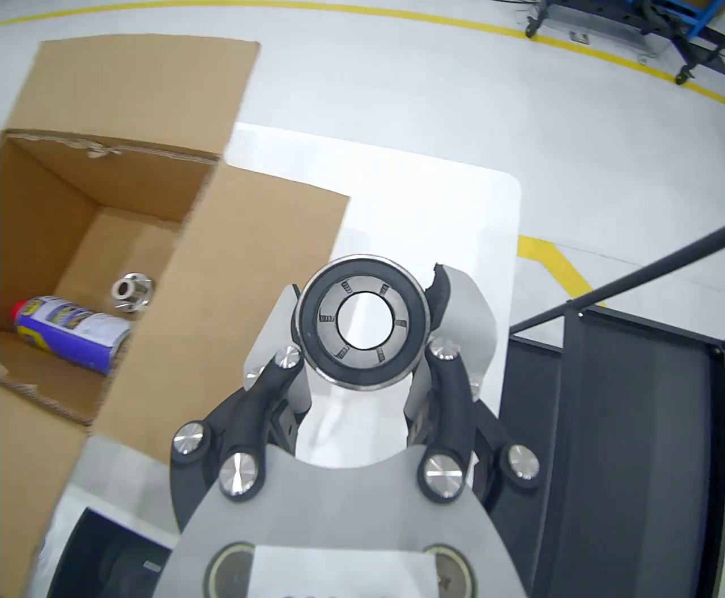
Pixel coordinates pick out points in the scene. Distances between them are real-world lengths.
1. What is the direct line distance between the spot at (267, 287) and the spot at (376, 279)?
Going straight from the spot at (267, 287) to the spot at (376, 279) covers 117 mm.
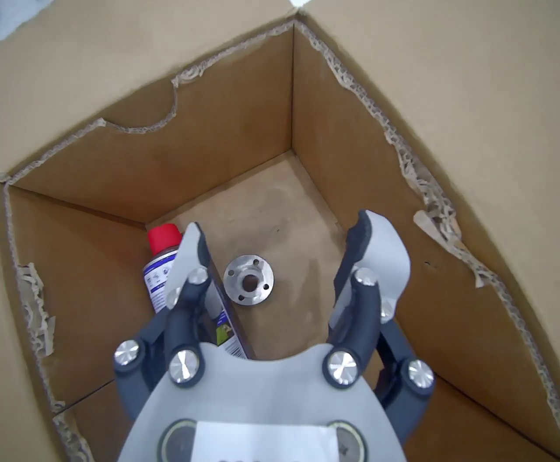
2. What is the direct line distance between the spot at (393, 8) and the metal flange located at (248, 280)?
Going straight from the spot at (393, 8) to the metal flange located at (248, 280) covers 252 mm.
